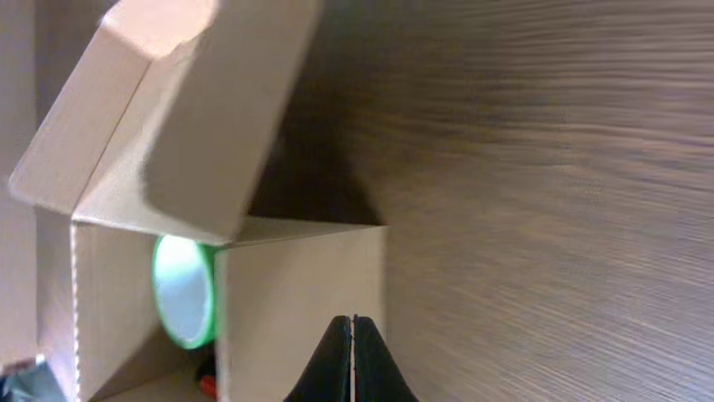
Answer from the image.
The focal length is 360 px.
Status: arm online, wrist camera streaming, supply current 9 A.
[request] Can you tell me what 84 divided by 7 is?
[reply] 84 divided by 7 is 12.
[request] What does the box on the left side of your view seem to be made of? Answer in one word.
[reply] Cardboard
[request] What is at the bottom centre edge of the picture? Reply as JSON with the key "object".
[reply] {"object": "gripper fingers"}
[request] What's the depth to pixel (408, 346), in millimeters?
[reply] 196 mm
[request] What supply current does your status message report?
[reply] The status message reports a supply current of 9 A.
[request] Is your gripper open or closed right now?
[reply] The gripper looks closed, with its two dark fingers together.
